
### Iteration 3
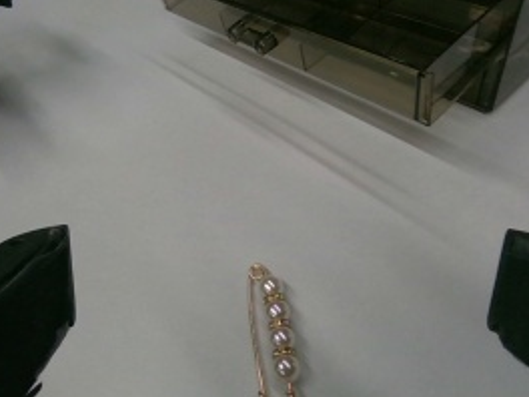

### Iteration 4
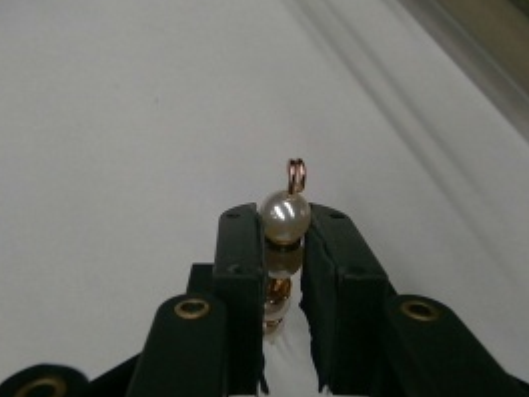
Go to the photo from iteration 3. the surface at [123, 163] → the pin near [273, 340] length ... 6.4 inches
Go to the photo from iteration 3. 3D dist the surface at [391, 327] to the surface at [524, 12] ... 6.1 inches
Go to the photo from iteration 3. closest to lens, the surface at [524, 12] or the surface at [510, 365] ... The surface at [510, 365]
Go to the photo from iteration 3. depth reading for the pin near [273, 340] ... 7.4 inches
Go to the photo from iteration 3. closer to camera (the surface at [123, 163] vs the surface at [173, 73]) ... The surface at [123, 163]
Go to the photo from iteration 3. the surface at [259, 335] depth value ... 7.7 inches
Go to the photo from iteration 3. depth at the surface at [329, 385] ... 6.9 inches
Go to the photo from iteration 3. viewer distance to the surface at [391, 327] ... 7.3 inches
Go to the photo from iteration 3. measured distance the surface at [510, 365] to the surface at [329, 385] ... 2.7 inches
